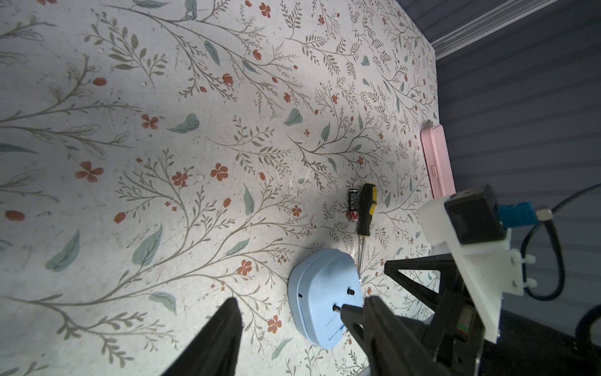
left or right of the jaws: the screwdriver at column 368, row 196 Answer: Right, as far as I can tell.
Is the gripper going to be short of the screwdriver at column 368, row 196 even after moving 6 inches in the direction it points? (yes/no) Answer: Yes.
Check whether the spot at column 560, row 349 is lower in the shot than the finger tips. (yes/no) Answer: Yes.
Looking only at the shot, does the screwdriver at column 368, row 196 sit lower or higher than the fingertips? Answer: In the shot, the screwdriver at column 368, row 196 appears higher than the fingertips.
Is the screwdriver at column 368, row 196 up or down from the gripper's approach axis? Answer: Shift down.
